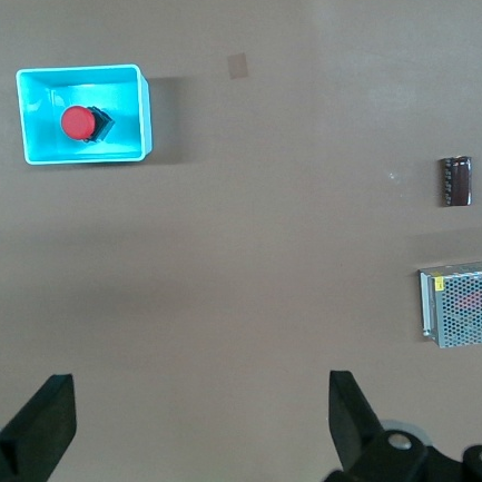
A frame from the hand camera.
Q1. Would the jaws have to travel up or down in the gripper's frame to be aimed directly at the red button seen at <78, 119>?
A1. It's up.

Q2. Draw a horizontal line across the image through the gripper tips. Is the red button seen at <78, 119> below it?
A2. No.

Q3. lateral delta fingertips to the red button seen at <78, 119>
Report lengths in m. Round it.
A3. About 0.17 m left.

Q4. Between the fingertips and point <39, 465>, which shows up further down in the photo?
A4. In the photo, point <39, 465> appears further down.

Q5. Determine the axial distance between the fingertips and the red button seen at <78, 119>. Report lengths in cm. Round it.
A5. 34 cm ahead.

